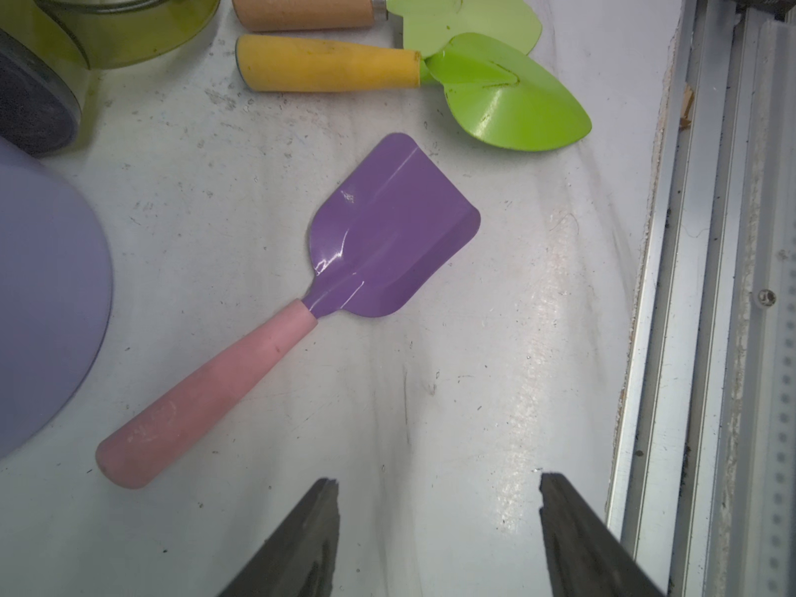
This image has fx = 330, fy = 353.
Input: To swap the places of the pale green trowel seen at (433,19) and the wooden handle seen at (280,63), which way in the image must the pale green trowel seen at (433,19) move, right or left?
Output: left
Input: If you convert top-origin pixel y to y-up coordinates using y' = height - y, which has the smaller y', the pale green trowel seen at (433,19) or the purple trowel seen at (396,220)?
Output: the purple trowel
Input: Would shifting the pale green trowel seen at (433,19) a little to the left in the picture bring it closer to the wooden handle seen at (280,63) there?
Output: yes
